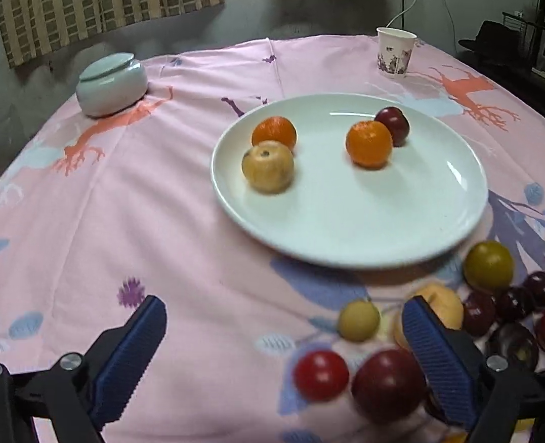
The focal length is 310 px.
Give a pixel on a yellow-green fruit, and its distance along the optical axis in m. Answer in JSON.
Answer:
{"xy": [489, 266], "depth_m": 0.175}

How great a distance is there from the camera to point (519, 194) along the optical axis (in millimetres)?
253

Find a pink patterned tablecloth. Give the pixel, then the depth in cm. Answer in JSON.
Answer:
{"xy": [130, 219], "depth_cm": 27.3}

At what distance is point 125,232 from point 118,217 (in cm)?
2.5

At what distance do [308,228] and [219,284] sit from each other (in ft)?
0.266

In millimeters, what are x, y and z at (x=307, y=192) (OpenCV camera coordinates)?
(31, -26, 274)

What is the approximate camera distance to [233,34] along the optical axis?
1.019 meters

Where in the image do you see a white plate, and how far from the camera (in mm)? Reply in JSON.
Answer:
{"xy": [363, 223], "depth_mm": 243}

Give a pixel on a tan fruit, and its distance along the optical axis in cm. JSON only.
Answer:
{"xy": [267, 168], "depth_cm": 25.8}

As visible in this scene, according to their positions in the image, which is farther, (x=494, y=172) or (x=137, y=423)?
(x=494, y=172)

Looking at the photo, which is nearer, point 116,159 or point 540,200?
point 540,200

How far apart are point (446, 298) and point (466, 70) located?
0.549 meters

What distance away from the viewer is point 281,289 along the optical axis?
8.36 inches

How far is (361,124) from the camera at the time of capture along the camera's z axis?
0.920 ft

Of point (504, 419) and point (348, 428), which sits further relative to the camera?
point (348, 428)

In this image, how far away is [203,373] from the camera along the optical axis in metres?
0.172

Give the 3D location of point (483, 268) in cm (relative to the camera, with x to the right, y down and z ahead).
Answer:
(14.4, 3.4, 17.7)

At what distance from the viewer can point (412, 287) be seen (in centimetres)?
20.2

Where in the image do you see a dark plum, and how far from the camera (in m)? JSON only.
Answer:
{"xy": [393, 124], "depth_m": 0.297}

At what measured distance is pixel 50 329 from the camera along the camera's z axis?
0.626ft

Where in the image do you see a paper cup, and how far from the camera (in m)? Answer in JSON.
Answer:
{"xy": [396, 51], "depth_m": 0.437}

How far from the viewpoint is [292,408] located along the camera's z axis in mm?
153

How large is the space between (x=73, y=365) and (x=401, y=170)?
0.300 metres
